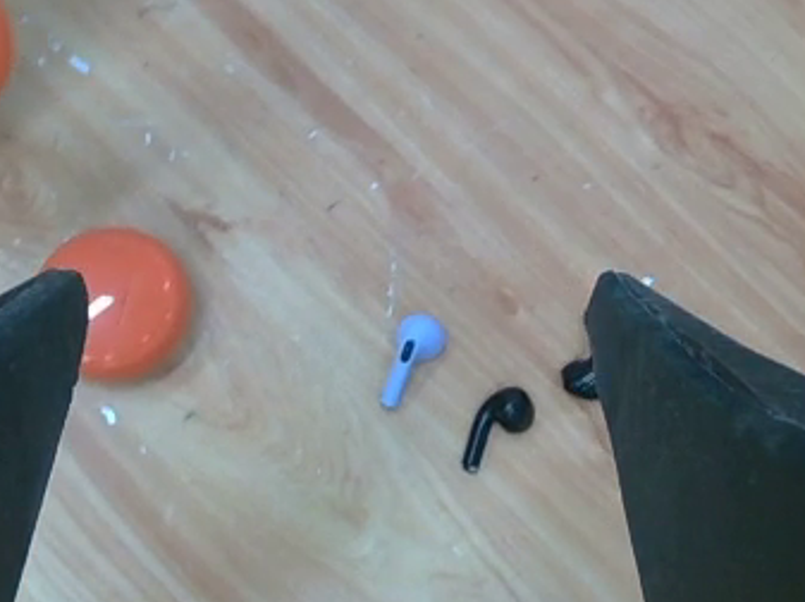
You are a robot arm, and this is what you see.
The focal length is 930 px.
Could you check whether the gripper is right or left of the black earbud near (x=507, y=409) in this image? -> left
If we drive the gripper forward 0.11 m, do the fingertips stop short of the point where they'd be even with the black earbud? Write 1 for yes and 0 for no. -> 0
